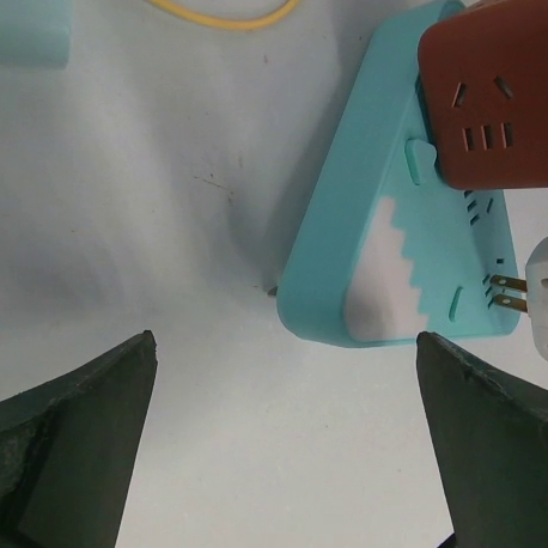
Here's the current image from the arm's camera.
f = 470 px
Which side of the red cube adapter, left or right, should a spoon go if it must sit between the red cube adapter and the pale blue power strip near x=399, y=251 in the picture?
left
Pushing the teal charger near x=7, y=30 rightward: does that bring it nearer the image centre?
yes
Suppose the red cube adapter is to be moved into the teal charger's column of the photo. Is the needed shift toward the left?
yes
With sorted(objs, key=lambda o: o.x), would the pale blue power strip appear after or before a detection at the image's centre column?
after
